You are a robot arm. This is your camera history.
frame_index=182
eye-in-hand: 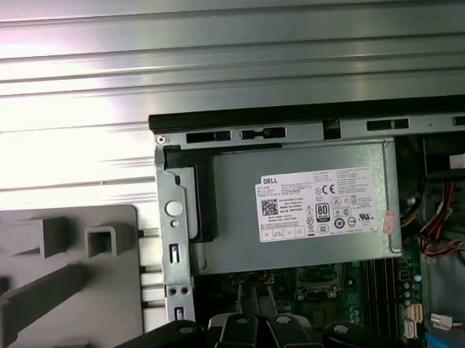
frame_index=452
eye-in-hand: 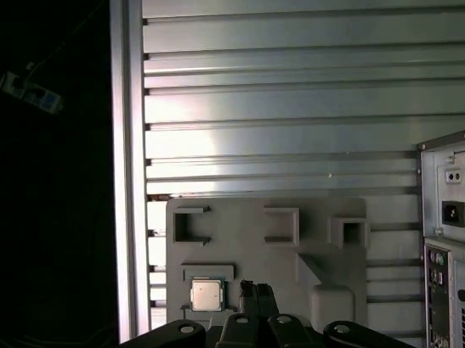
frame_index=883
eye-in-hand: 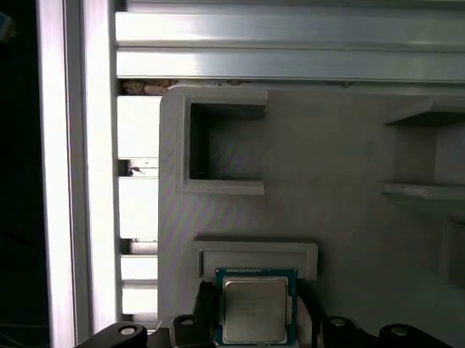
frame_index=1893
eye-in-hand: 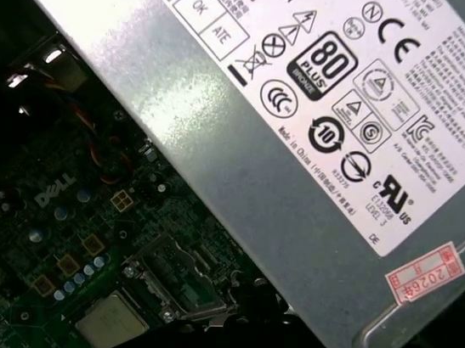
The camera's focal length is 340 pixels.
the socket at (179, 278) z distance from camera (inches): 7.9
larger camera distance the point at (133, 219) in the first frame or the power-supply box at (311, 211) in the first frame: point at (133, 219) in the first frame
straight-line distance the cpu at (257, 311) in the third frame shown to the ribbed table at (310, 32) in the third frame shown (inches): 5.4
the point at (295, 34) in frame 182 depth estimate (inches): 14.9
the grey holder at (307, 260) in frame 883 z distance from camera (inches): 6.0
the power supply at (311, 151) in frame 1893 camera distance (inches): 2.5
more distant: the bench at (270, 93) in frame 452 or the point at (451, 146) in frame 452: bench at (270, 93) in frame 452
